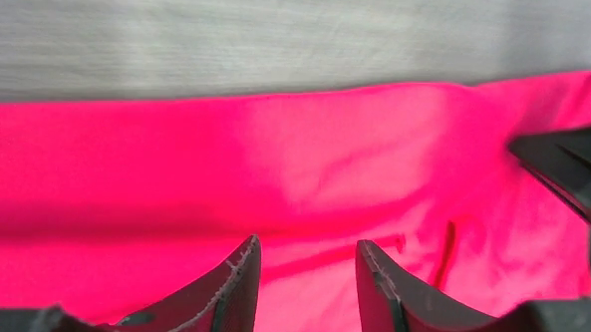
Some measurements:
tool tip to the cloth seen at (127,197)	85 mm
